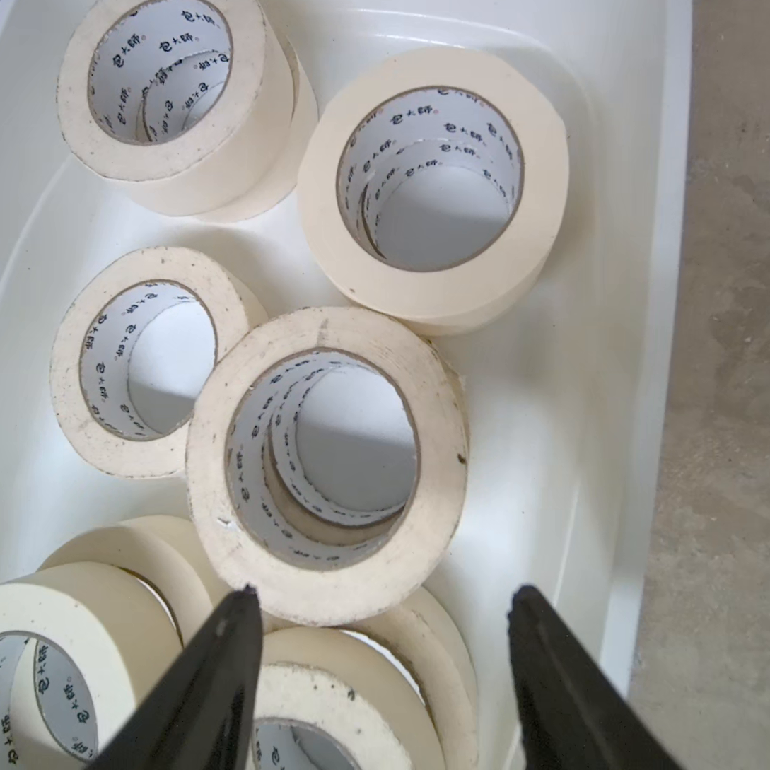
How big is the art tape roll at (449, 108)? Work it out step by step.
True span ≈ 11.6 cm
Edges: (376, 309), (495, 57)
Span in the image = √((495 − 376)² + (309 − 57)²) = 279 px
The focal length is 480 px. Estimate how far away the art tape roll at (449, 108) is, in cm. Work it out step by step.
Depth = focal length × true span ÷ span in the image = 480 × 11.6 ÷ 279 = 20.0 cm
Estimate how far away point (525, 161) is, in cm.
19.8
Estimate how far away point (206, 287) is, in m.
0.253
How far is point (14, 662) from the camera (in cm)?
23.2
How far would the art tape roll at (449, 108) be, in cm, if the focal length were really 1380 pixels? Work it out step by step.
Depth = focal length × true span ÷ span in the image = 1380 × 11.6 ÷ 279 = 57.4 cm
